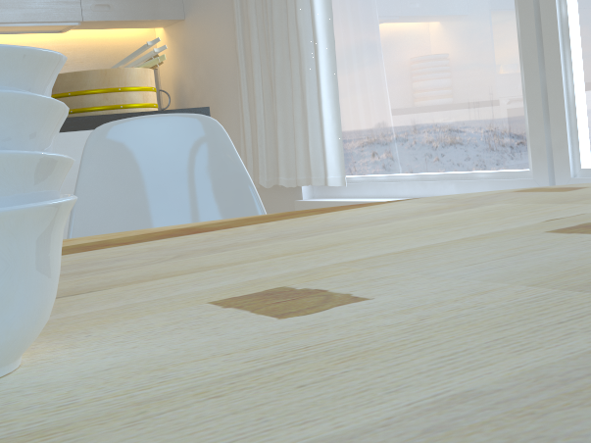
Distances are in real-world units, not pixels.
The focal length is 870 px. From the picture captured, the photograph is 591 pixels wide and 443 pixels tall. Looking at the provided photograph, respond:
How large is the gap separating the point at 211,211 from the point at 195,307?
1.08 m

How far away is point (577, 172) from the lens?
9.43ft

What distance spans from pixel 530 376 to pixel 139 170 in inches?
52.8

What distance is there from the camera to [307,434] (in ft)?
0.97

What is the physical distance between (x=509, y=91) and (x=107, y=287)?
8.59ft

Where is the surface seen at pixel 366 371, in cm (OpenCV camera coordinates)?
(3, 6, 37)

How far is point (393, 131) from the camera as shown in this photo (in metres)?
3.60

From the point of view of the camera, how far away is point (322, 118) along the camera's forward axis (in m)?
3.66

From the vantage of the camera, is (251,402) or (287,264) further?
(287,264)

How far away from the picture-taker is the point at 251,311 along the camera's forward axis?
1.70 feet

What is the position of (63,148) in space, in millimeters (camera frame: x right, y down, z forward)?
(-630, -198, 2312)

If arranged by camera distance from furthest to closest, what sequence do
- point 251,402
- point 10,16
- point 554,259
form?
point 10,16 → point 554,259 → point 251,402

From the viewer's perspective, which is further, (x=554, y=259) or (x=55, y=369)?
(x=554, y=259)

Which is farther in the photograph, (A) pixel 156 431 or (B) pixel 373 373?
(B) pixel 373 373

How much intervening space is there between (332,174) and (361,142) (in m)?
0.22

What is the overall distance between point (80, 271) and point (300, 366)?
0.44m

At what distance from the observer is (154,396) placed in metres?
0.36

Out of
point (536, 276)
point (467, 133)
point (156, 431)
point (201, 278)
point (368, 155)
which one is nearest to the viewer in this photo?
point (156, 431)

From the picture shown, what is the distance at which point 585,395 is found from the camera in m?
0.31

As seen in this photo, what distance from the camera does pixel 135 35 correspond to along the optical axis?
4982 millimetres

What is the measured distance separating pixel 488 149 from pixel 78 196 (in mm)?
1979

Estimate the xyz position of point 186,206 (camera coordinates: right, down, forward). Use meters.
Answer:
(-0.21, -0.03, 1.62)

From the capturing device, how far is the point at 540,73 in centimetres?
292
